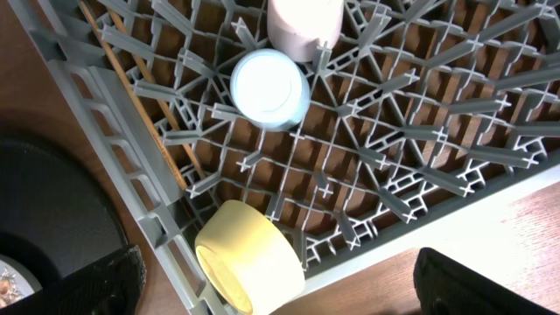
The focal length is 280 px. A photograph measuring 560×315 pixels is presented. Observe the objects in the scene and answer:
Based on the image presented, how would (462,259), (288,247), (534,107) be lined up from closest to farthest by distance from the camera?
(288,247), (534,107), (462,259)

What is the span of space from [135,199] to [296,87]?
0.575 ft

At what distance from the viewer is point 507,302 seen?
0.197ft

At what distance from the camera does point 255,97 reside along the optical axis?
0.733 ft

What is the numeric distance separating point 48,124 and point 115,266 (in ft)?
1.25

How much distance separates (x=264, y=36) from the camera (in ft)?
1.02

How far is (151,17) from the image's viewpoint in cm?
31.4

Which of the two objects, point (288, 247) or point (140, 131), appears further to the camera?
point (140, 131)

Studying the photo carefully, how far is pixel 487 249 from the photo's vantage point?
1.081 ft

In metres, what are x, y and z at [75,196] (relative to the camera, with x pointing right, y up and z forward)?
(-0.262, -0.051, 0.365)

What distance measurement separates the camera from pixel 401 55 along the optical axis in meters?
0.30

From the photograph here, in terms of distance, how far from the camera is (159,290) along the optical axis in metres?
0.38

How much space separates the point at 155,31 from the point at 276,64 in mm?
181

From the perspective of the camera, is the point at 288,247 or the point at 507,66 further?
the point at 507,66

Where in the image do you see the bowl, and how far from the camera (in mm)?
(249, 254), 236 mm

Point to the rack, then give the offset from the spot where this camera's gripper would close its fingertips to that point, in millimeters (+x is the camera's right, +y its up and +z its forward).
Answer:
(410,132), offset (135, 59, 192)

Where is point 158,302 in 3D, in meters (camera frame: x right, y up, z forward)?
(-0.159, -0.195, 0.377)

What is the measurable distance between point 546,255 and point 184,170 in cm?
42.9

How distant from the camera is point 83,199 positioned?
1.194 feet
